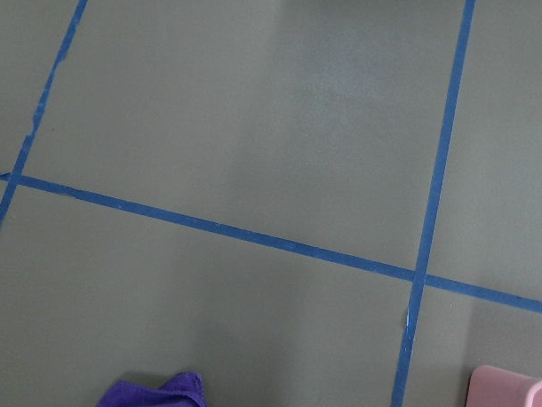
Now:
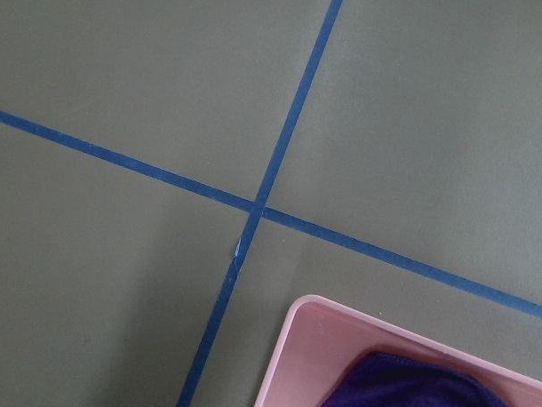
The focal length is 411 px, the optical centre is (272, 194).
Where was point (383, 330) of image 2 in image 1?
out of view
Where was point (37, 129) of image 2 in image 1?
[195, 222]
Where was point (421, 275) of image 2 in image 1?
out of view
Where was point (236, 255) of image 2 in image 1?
[407, 325]
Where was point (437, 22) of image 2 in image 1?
out of view
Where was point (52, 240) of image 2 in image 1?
[229, 329]
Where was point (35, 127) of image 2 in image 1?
[193, 220]
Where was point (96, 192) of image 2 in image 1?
[262, 277]
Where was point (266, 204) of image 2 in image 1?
[426, 272]
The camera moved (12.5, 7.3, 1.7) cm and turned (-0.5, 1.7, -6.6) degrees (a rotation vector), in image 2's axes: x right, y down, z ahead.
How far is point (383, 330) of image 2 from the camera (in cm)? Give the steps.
In image 1: out of view, so can't triangulate
Depth: about 33.5 cm
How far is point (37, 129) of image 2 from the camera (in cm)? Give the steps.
In image 1: (195, 222)
Lens distortion: small
Corrected for the turn = (195, 222) rotated by (0.5, -1.7, 6.6) degrees = (180, 209)
Shift in x = 180 - 37 = 143 px
Pixels from centre = 180 - 272 = -92 px
Depth = (focal length * move right - pixels from centre * move ahead) / shift = (411 * 12.5 - (-92) * 1.7) / 143 = (5137.5 - (-156.4)) / 143 = 5293.9 / 143 = 37.0 cm
